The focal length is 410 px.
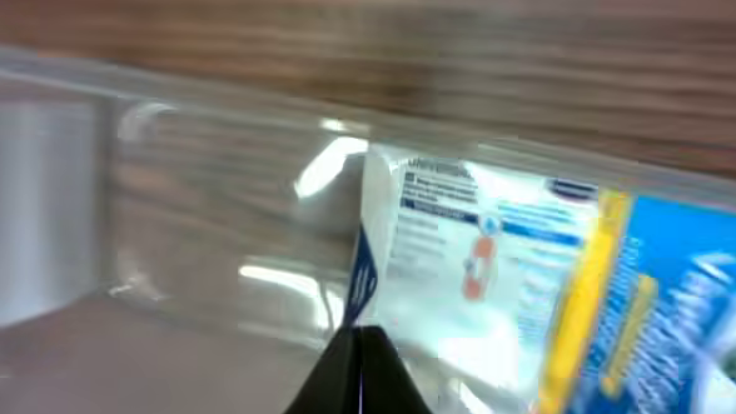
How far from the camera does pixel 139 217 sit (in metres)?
0.199

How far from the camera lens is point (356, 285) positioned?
0.519 feet

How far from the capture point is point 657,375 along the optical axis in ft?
0.505

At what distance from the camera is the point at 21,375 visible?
23.3 cm

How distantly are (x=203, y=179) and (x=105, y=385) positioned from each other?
0.143 metres

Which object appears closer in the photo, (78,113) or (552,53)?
(552,53)

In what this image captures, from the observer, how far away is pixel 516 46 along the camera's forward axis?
0.166m

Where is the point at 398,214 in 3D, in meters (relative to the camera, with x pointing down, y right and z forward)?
(0.003, 0.011, 0.149)

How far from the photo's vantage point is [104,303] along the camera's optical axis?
21.5cm

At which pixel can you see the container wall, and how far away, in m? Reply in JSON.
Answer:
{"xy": [208, 165], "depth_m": 0.189}

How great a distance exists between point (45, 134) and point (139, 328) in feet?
0.361

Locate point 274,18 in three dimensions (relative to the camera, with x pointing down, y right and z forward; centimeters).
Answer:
(-8.0, -4.0, 16.9)

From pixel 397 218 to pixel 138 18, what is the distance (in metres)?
0.144

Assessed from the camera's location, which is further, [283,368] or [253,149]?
[283,368]

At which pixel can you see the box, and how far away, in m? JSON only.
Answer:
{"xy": [496, 248], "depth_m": 0.147}

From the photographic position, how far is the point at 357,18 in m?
0.167

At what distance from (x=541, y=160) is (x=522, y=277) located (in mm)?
56

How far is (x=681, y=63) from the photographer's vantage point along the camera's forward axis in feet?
0.535

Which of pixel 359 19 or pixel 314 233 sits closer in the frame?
pixel 359 19
